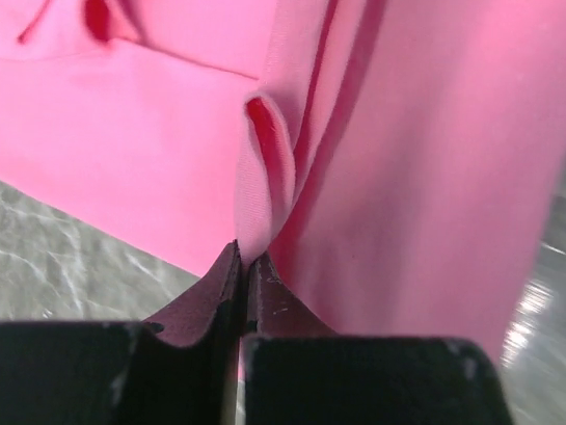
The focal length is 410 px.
### whats closer to the camera point <14, 353> or point <355, 27>
Point <14, 353>

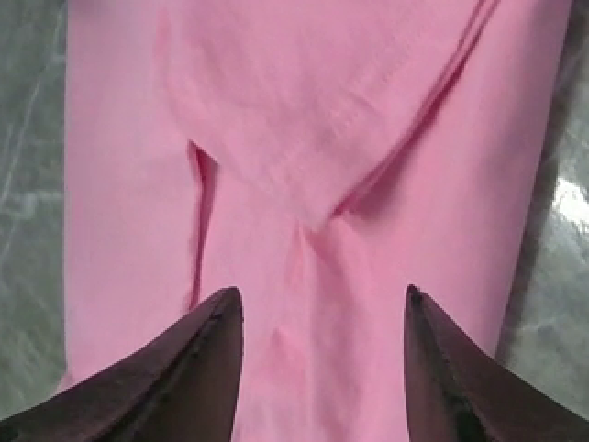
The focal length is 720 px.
### whats closer to the camera point <588, 428> or point <333, 140>
Point <588, 428>

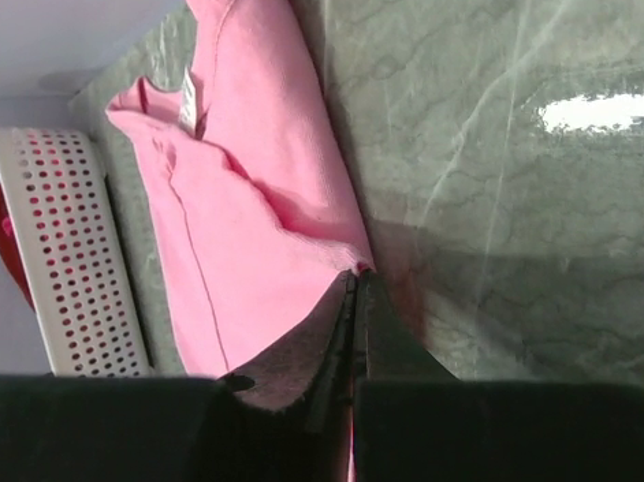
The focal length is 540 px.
### whats closer to the camera point <471, 462> or point <131, 288>
Point <471, 462>

